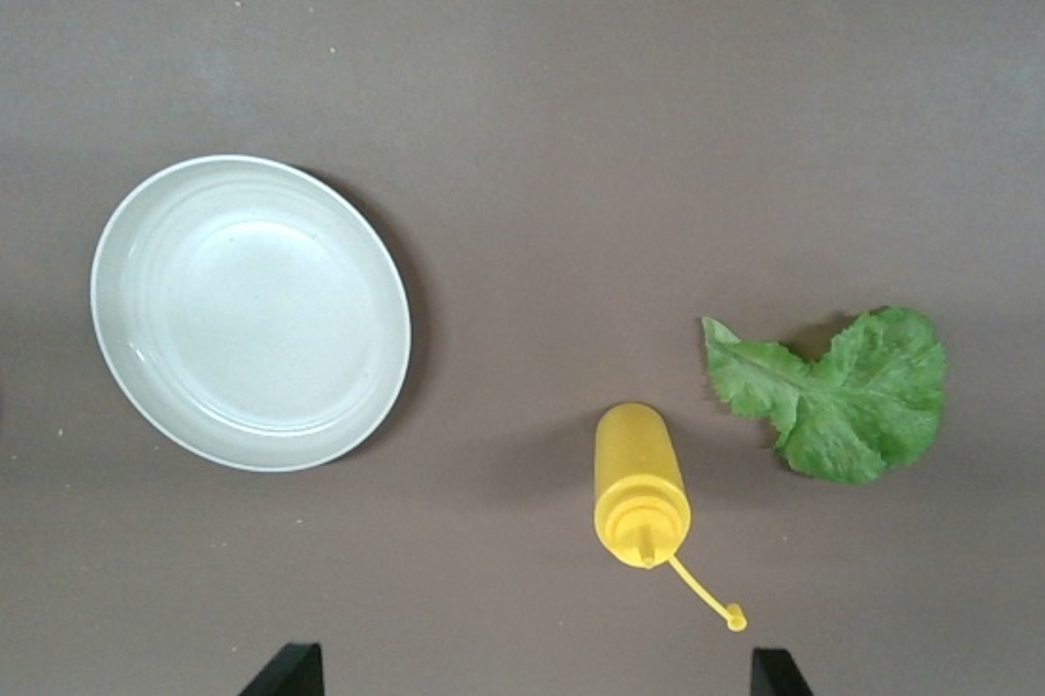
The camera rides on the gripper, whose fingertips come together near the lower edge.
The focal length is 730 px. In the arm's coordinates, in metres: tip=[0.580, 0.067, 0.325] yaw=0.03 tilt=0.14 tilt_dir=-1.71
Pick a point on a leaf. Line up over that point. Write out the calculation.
Leaf: pixel (857, 414)
Where the gripper would land: (581, 364)
Gap right in the image ≈ 0.180 m
Gap up in the image ≈ -0.033 m
Image right, in the arm's axes = (cos(yaw), sin(yaw)) = (cos(0.03), sin(0.03)) = (1.000, 0.030)
Image up, in the arm's axes = (-sin(yaw), cos(yaw)) = (-0.030, 1.000)
Move = gap right * image right + gap up * image up = 0.180 * (1.000, 0.030) + (-0.033) * (-0.030, 1.000) = (0.181, -0.028) m
Goal = tip + move = (0.580, 0.067) + (0.181, -0.028) = (0.761, 0.039) m
Distance to move = sqrt(0.181^2 + (-0.028)^2) = 0.183 m
Lined up before moving (within 0.02 m)? 0.183 >= 0.02, so no
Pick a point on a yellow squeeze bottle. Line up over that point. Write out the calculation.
Yellow squeeze bottle: pixel (644, 510)
Where the gripper would land: (581, 364)
Gap right in the image ≈ 0.033 m
Gap up in the image ≈ -0.040 m
Image right, in the arm's axes = (cos(yaw), sin(yaw)) = (cos(0.03), sin(0.03)) = (1.000, 0.030)
Image up, in the arm's axes = (-sin(yaw), cos(yaw)) = (-0.030, 1.000)
Move = gap right * image right + gap up * image up = 0.033 * (1.000, 0.030) + (-0.040) * (-0.030, 1.000) = (0.034, -0.039) m
Goal = tip + move = (0.580, 0.067) + (0.034, -0.039) = (0.614, 0.028) m
Distance to move = sqrt(0.034^2 + (-0.039)^2) = 0.052 m
Lined up before moving (within 0.02 m)? 0.052 >= 0.02, so no
